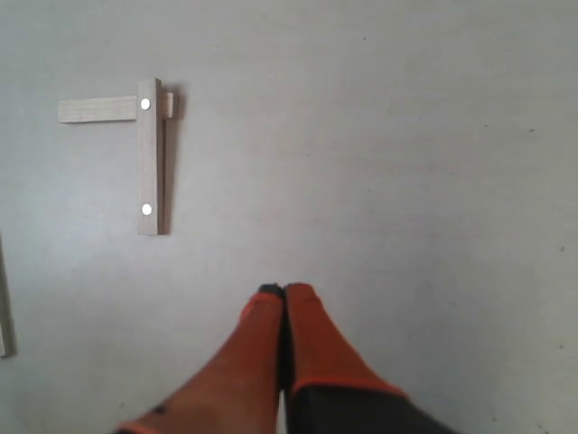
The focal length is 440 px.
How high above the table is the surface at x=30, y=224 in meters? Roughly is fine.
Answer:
0.00
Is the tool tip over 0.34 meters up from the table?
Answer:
no
